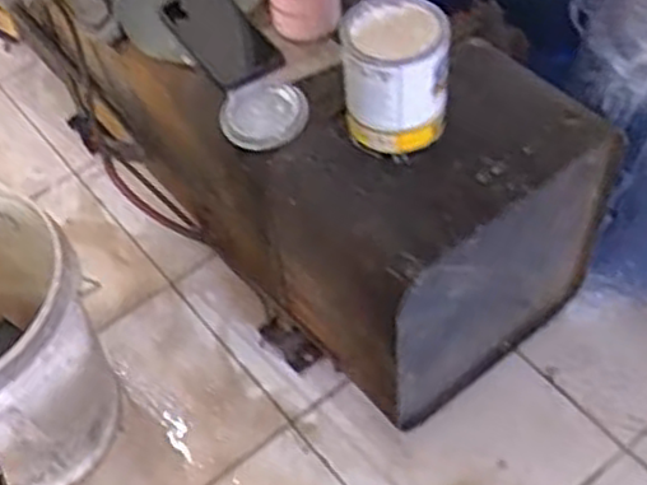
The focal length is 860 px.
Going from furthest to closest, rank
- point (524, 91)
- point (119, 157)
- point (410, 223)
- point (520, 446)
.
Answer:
point (119, 157) > point (520, 446) > point (524, 91) > point (410, 223)

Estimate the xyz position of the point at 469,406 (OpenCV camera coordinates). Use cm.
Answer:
(18.8, 21.4, 111.3)

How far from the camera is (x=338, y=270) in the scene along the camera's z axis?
901mm

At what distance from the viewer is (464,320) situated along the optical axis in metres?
0.990

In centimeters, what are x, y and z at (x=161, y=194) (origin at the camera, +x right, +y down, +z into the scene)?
(-22.7, -6.6, 120.2)

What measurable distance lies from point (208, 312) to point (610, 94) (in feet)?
2.015

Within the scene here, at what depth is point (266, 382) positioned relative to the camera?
1.167 m

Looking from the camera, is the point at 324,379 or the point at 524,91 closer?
the point at 524,91

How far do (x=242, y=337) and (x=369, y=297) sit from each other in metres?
0.383

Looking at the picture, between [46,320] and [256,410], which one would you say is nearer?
[46,320]

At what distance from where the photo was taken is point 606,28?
3.352ft

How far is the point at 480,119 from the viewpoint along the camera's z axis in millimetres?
931

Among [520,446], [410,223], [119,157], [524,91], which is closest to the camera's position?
[410,223]

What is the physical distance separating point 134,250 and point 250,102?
465 millimetres

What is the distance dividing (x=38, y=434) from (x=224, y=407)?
0.271 meters

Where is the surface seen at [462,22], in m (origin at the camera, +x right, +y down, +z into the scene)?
(0.160, -0.253, 1.011)

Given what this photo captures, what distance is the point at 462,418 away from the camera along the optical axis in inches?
43.57

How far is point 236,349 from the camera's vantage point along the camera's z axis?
1.200m

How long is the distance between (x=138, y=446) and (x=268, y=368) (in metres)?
0.200

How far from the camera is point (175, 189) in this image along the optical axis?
1.178 m

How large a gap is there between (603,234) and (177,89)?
558 mm

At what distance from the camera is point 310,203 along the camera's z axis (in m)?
0.886

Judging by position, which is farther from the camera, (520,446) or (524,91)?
(520,446)
